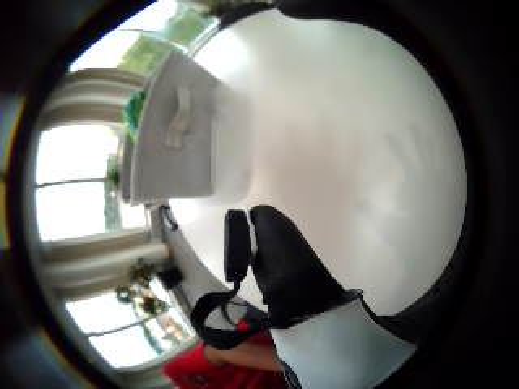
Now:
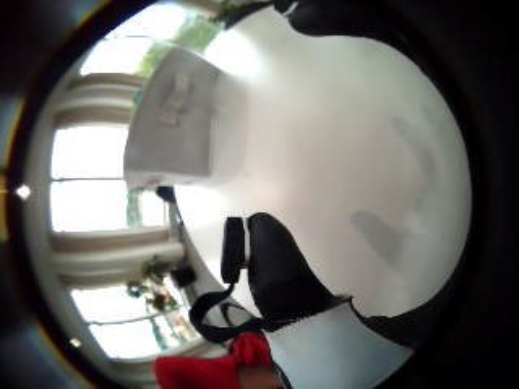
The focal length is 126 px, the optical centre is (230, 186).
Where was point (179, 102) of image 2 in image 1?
[182, 124]
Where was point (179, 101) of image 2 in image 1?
[182, 122]
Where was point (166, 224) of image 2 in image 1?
[147, 224]
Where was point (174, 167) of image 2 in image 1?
[180, 190]
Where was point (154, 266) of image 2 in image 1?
[141, 269]
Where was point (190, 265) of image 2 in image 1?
[177, 265]
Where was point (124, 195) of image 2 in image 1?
[103, 197]
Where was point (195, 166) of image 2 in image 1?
[198, 186]
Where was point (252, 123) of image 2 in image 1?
[254, 154]
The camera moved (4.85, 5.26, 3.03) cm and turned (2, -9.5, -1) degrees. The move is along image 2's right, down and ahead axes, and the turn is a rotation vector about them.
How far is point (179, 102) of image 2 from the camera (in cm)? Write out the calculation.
Same point in image 1: (182, 124)
Lens distortion: too large to triangulate
Depth ≈ 22.2 cm
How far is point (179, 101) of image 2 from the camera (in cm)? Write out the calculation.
Same point in image 1: (182, 122)
Lens distortion: too large to triangulate
Depth ≈ 22.1 cm
